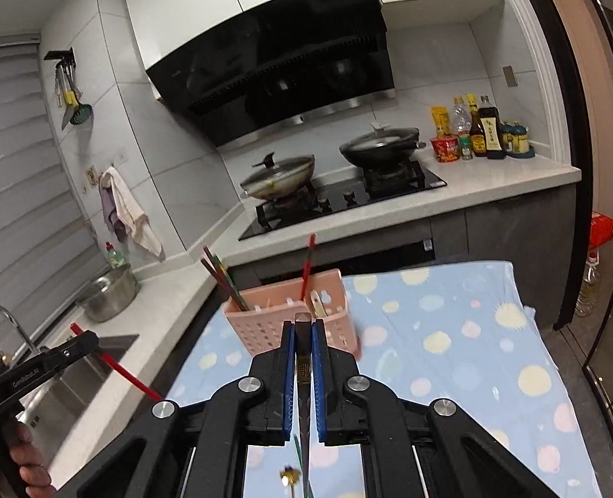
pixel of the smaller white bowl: not in frame
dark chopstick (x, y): column 302, row 323
